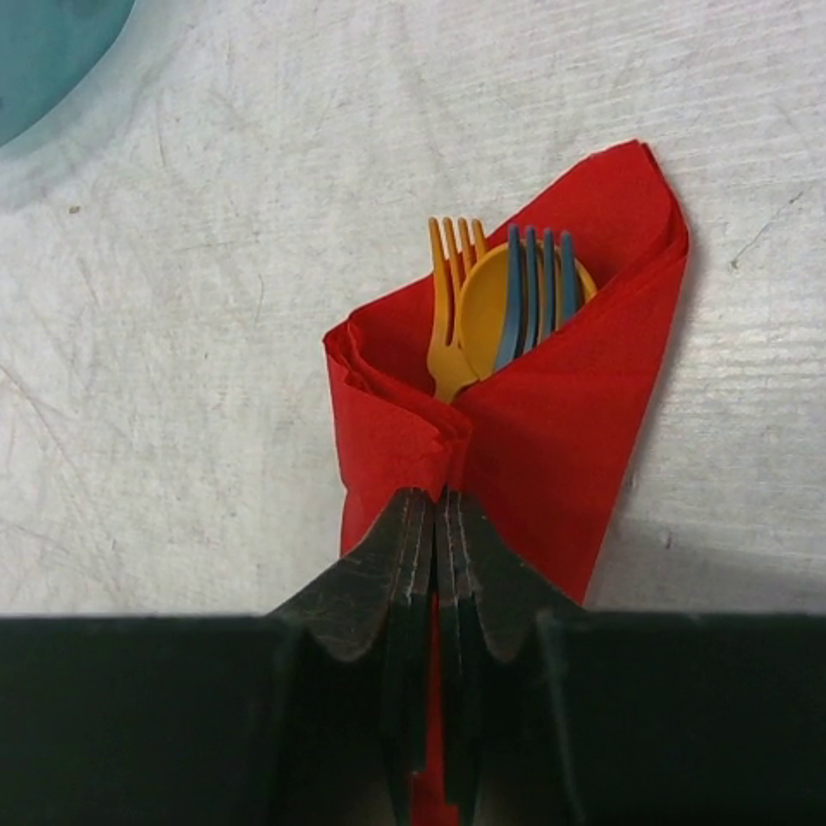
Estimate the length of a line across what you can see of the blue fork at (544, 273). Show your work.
Real size ≈ 2.9 cm
Endpoints: (536, 345), (549, 229)
Size in pixels = sqrt((549 - 536)^2 + (345 - 229)^2) = 117 px
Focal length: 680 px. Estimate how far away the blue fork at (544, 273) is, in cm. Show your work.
Distance = focal length * real size / size in pixels = 680 * 2.9 / 117 = 16.9 cm
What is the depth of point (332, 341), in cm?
18.9
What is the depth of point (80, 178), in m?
0.34
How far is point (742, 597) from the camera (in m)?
0.16
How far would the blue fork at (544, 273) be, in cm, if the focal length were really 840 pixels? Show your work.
Distance = focal length * real size / size in pixels = 840 * 2.9 / 117 = 20.8 cm
